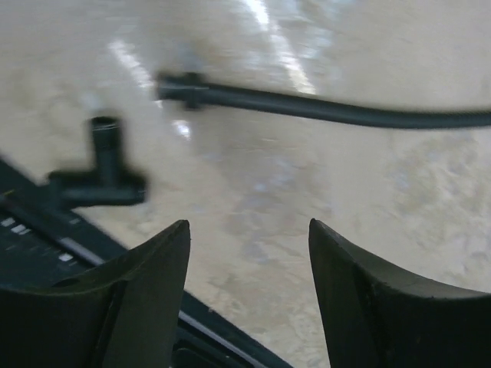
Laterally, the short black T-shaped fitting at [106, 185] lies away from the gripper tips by 4 inches left.
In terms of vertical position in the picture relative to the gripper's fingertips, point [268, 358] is further down.
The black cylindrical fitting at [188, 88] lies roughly 3 inches from the fingertips.
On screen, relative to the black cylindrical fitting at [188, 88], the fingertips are lower.
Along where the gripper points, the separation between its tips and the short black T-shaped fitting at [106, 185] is 2 inches.
